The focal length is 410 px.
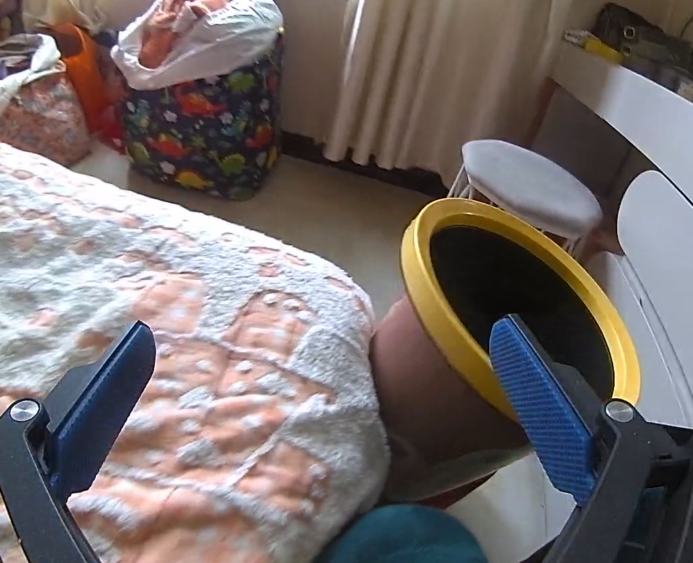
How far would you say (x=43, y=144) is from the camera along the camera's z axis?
1.015 metres

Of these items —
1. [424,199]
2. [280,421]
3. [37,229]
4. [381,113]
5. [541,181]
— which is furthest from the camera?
[424,199]

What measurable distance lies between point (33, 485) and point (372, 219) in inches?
52.98

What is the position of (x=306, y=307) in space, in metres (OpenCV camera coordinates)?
(-0.032, 0.021, 0.333)

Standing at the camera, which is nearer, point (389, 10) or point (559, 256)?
point (559, 256)

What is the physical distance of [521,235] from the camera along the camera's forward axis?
1.441 feet

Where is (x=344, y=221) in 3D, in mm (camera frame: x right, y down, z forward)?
(-5, -194, 1321)

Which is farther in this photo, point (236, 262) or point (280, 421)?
point (236, 262)

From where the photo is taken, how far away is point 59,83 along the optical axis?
3.342 ft

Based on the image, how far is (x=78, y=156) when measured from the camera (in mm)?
1196

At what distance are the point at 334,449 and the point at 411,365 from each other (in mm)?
97

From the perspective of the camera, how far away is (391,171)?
4.939 feet

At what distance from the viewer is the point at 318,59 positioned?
1.249m

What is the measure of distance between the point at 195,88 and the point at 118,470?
1.011m

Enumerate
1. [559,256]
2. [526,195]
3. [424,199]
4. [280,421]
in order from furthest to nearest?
[424,199] > [526,195] > [559,256] > [280,421]

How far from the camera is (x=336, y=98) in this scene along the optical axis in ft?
4.276

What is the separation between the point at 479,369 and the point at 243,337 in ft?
0.532

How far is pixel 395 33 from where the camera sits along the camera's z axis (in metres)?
1.061

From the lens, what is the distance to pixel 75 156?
3.884ft

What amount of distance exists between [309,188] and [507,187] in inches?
31.77

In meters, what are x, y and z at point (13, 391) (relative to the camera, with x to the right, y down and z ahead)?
(-0.204, 0.080, 0.191)

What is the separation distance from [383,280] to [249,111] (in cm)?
61.6

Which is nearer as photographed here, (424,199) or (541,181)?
(541,181)
